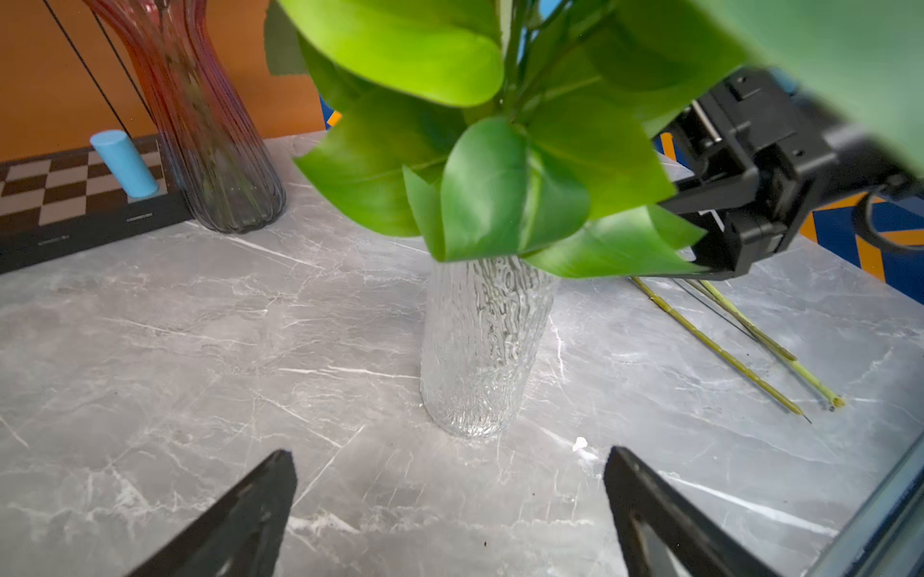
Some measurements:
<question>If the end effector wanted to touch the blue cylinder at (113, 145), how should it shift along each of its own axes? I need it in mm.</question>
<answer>335 millimeters to the left, then 58 millimeters up, then 280 millimeters forward</answer>
